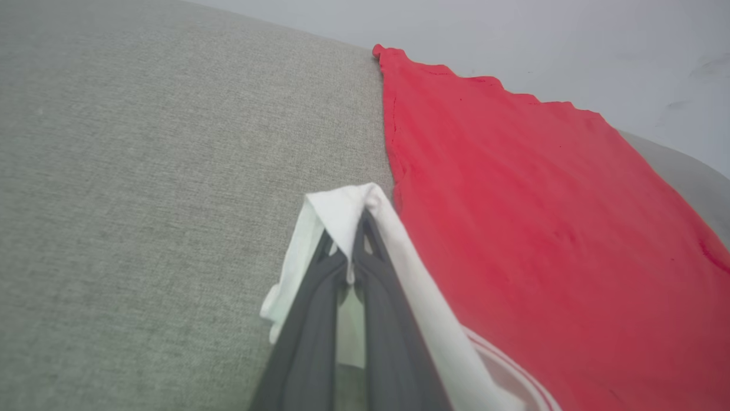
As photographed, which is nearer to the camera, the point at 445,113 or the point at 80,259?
the point at 80,259

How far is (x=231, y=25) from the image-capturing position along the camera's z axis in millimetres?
302

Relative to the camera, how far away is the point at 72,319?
0.372 ft

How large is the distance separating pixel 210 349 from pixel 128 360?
0.102 ft

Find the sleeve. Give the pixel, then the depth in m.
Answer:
[339, 209], 0.095 m

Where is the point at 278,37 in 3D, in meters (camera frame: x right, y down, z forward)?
(-0.096, -0.187, 0.310)

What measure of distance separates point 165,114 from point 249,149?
0.063m

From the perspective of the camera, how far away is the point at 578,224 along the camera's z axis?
22.7 cm

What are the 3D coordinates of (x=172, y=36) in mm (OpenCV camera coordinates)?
(-179, -158, 254)

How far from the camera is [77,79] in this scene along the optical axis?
0.621 feet

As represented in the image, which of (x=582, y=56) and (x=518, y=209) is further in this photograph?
(x=582, y=56)

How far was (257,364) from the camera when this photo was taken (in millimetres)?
123

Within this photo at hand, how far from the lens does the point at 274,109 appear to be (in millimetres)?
218

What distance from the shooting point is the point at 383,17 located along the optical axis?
50.1 centimetres

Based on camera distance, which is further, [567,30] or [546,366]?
[567,30]

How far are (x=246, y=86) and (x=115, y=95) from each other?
0.292 feet

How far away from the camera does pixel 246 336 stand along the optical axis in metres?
0.128

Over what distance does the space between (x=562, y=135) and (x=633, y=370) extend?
0.828ft
